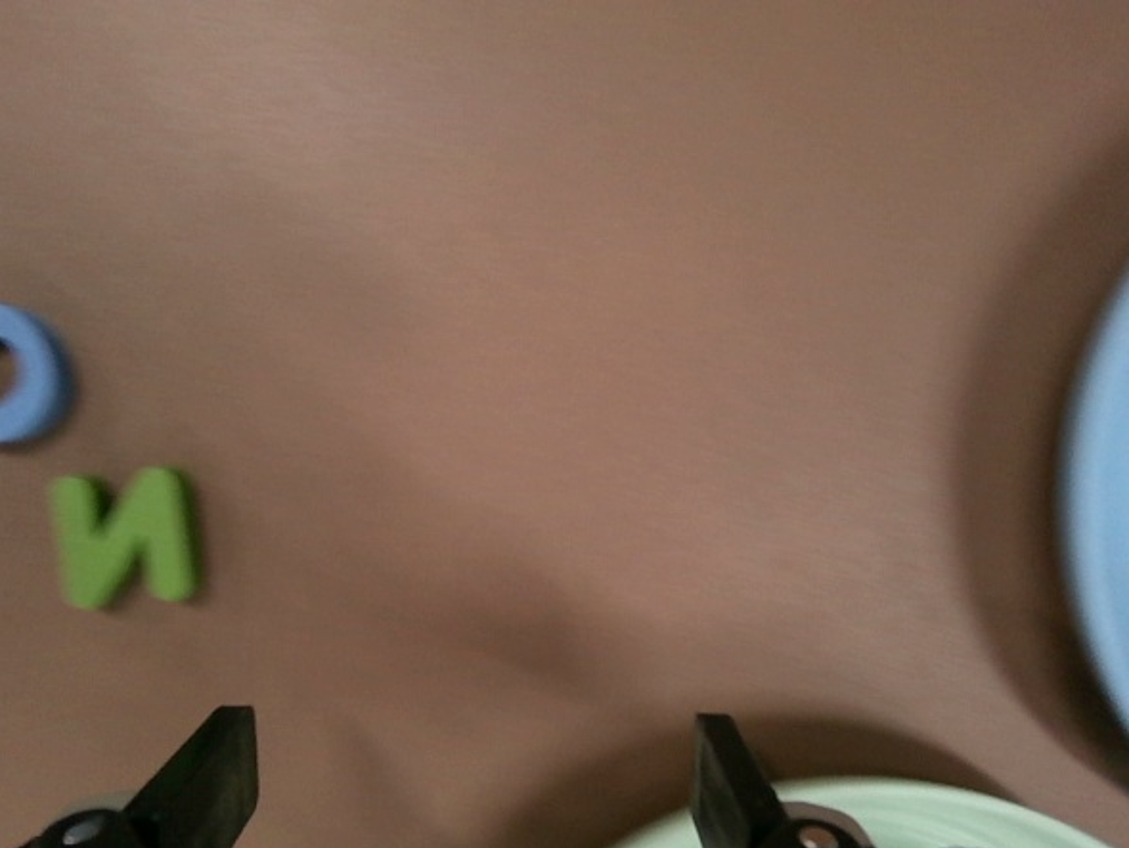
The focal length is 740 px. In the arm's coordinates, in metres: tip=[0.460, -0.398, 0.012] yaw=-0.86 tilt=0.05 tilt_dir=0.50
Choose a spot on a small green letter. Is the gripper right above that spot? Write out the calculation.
Small green letter: at (110, 540)
Where the gripper would land: (480, 714)
Gap right in the image ≈ -0.088 m
Gap up in the image ≈ 0.045 m
Image right, in the arm's axes = (cos(yaw), sin(yaw)) = (cos(-0.86), sin(-0.86)) = (0.652, -0.758)
Image up, in the arm's axes = (-sin(yaw), cos(yaw)) = (0.758, 0.652)
Move = gap right × image right + gap up × image up = -0.088 × (0.652, -0.758) + 0.045 × (0.758, 0.652) = (-0.023, 0.096) m
Target = tip + move = (0.460, -0.398) + (-0.023, 0.096) = (0.437, -0.302) m
Distance to move = √((-0.023)² + 0.096²) = 0.099 m
Lined up (within 0.02 m)? 0.099 ≥ 0.02, so no
